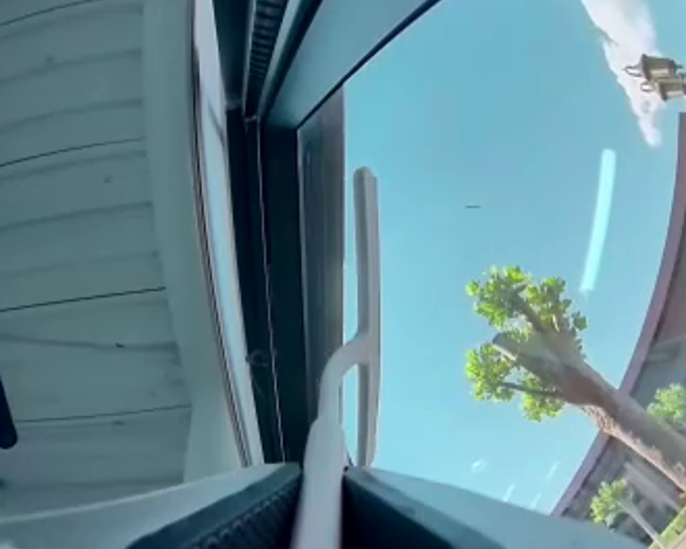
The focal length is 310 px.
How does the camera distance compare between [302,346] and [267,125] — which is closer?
[267,125]

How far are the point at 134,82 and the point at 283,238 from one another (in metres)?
1.30

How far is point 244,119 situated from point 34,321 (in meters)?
1.66

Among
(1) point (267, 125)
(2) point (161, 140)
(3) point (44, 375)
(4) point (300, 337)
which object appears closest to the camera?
(1) point (267, 125)

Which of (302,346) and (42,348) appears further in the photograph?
(42,348)

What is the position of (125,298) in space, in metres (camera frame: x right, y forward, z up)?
(-1.035, 1.319, -0.093)

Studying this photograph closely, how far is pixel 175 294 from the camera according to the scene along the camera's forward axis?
124.5 centimetres

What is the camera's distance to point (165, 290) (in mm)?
1373

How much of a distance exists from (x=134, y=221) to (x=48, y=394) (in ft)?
3.68

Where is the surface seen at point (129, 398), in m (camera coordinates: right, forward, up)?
(-1.164, 1.429, -0.653)

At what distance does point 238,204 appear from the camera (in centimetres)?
45.3

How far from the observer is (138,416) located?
1.46 m

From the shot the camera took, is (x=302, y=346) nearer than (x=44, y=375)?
Yes

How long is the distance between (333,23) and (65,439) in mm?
2315

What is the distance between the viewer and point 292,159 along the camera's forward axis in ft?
1.49

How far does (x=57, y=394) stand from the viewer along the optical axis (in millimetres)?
1282

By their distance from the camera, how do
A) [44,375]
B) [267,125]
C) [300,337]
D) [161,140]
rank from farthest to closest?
[44,375], [161,140], [300,337], [267,125]

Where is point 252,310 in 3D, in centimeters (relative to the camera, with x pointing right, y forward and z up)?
(-14.3, 48.5, -5.6)

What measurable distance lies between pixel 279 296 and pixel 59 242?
140.0cm

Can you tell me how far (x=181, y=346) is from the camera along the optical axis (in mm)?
1317

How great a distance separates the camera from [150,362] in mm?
1428

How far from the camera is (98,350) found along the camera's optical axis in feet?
4.34

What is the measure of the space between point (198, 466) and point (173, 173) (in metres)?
1.02
